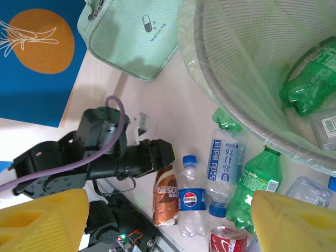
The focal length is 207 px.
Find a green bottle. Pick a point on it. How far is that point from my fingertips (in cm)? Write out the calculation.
Where the fingertips would meet: pixel (169, 199), depth ≈ 9.4 cm
Green bottle: pixel (310, 87), depth ≈ 31.6 cm
Ahead = object depth - fingertip depth = 31.6 - 9.4 = 22.2 cm
Right of the fingertips ≈ 22.0 cm
Down from the fingertips ≈ -9.4 cm
Distance = √(ahead² + right² + down²) = √(22.2² + 22.0² + (-9.4)²) = 32.6 cm
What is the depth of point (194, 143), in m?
0.479
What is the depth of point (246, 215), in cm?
33.5
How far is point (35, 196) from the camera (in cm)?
27.7
